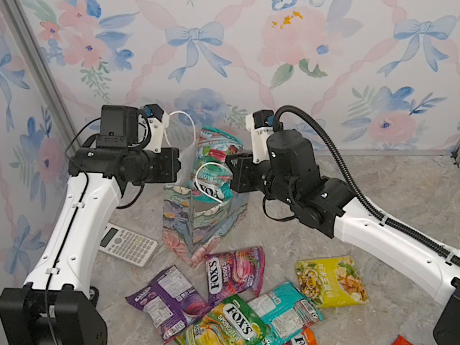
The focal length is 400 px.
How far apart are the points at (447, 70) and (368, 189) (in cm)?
37.3
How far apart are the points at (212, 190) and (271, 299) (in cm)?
28.8
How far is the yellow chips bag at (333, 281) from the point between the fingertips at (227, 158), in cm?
39.7
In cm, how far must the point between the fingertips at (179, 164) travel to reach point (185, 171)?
3.9
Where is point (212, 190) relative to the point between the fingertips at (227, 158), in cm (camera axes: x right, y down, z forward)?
-3.2, 6.4, 2.4
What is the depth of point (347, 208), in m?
0.58
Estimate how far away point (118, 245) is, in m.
1.01
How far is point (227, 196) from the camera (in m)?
0.81
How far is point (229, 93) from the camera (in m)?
1.12
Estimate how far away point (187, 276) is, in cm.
96.1
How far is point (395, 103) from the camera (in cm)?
113.6
